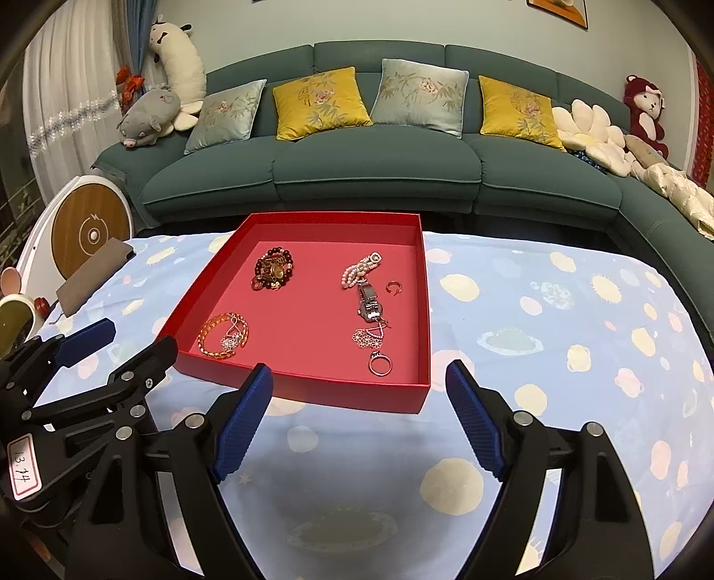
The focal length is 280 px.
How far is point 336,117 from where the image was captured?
101.7cm

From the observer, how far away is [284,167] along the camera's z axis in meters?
0.853

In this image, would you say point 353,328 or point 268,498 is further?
point 353,328

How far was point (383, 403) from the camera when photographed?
192 millimetres

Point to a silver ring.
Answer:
(380, 365)

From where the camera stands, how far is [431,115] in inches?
38.73

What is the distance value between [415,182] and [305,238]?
22.35 inches

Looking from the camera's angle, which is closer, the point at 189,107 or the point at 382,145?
the point at 382,145

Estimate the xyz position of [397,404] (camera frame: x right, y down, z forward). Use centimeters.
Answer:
(3.0, 8.5, 19.0)

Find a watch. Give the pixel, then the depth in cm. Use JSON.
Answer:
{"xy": [369, 304], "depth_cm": 27.6}

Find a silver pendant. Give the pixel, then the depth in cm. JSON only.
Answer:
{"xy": [230, 342], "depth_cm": 26.0}

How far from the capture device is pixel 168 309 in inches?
11.92

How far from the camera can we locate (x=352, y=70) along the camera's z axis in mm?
1056

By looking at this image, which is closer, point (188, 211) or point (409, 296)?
point (409, 296)

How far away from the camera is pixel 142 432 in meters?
0.066

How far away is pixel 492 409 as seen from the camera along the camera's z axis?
0.258 feet

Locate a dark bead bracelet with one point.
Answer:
(273,269)

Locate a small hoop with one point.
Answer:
[394, 287]

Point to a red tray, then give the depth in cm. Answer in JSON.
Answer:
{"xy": [313, 388], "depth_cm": 18.9}

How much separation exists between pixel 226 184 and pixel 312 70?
2.881 feet

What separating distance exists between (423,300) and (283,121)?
1.178 meters

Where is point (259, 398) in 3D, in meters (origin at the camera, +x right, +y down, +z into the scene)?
(-0.040, 0.044, 0.100)

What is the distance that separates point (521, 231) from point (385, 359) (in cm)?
102.0
